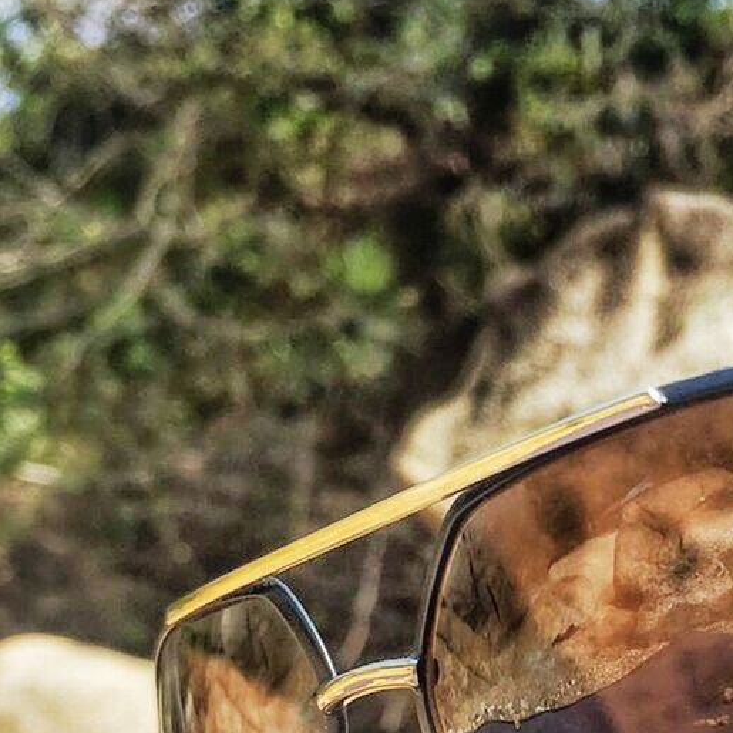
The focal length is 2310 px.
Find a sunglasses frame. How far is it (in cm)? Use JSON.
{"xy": [622, 420], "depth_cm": 21.6}
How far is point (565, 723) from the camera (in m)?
0.22
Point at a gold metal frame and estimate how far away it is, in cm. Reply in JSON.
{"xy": [412, 501], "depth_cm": 23.9}
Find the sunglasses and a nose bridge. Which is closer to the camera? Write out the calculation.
Sunglasses: at (730, 685), depth ≈ 21.1 cm
Nose bridge: at (369, 682), depth ≈ 25.7 cm
Comparison: 21.1 < 25.7
Answer: sunglasses
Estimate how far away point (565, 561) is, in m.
0.22
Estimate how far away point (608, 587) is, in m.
0.22
